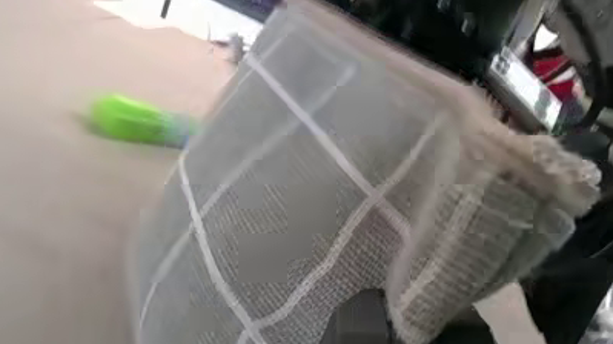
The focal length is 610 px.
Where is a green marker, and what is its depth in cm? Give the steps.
Position in the image: (123, 119)
Edge pixels: (137, 141), (148, 104)
Apparent size = √((148 - 137)² + (141 - 104)²) = 39 px
Actual size ≈ 2.3 cm
Depth = focal length × actual size / apparent size = 610 × 2.3 / 39 = 36.0 cm
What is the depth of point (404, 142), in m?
0.114
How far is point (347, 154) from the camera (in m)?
0.131
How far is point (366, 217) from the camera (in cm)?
11.6
